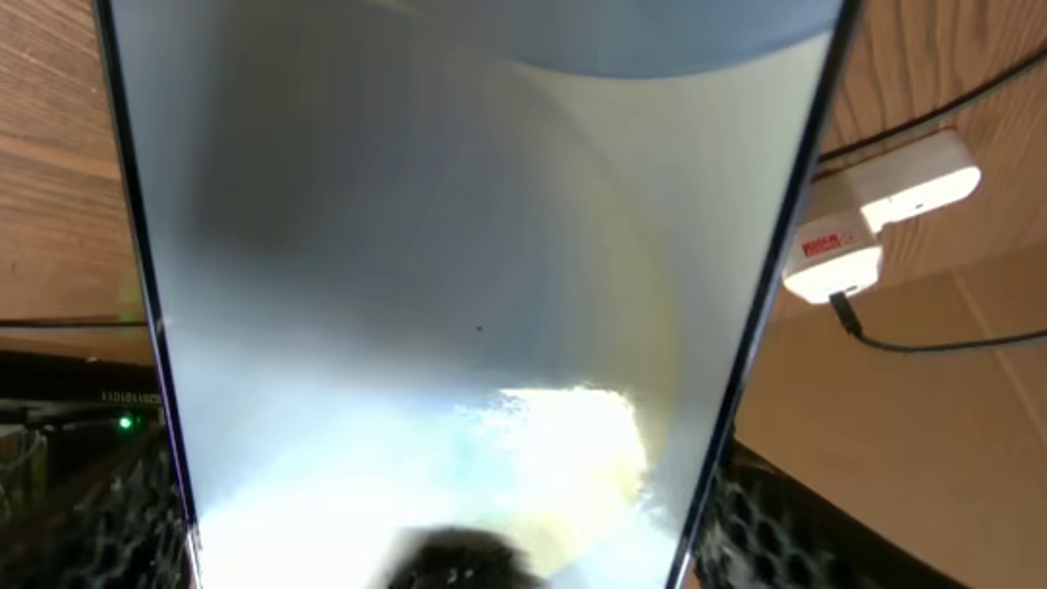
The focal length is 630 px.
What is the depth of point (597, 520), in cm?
8.9
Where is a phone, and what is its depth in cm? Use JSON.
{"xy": [470, 95], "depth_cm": 6.6}
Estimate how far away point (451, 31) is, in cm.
6.3
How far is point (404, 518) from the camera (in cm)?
9.0
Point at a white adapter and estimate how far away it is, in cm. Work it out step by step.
Location: (920, 176)
Endpoints: (787, 287), (952, 132)
Size in the image = √((952 - 787)² + (287 - 132)²) = 226 px
Actual size ≈ 11.3 cm
Depth = focal length · actual size / size in the image = 630 · 11.3 / 226 = 31.5 cm
